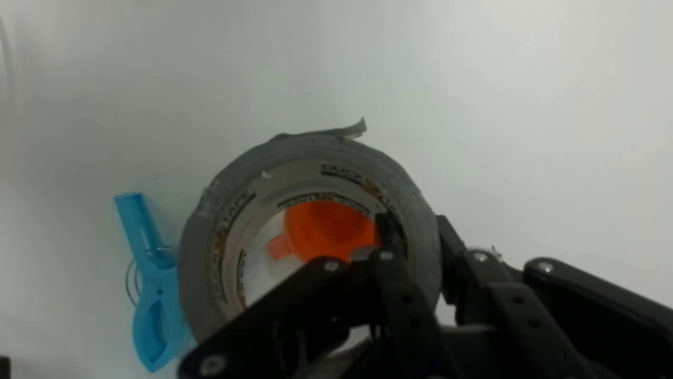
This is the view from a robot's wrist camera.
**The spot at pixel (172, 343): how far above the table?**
1.7 cm

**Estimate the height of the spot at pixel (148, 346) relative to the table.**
1.6 cm

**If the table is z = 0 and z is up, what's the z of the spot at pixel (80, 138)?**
0.0 cm

